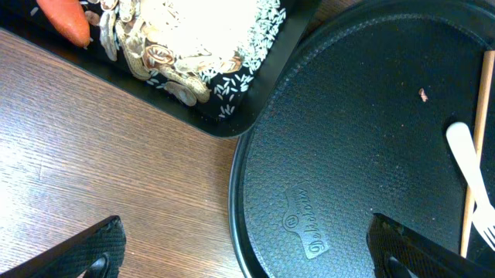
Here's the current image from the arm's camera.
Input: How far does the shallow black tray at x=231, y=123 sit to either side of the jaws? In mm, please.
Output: 13 millimetres left
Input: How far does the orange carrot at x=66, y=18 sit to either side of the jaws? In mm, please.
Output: 118 millimetres left
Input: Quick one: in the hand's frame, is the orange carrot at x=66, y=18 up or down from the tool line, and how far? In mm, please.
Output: 72 millimetres up
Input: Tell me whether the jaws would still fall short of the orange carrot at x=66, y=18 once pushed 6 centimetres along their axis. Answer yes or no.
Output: yes
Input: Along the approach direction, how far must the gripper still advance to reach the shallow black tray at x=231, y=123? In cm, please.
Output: roughly 11.9 centimetres
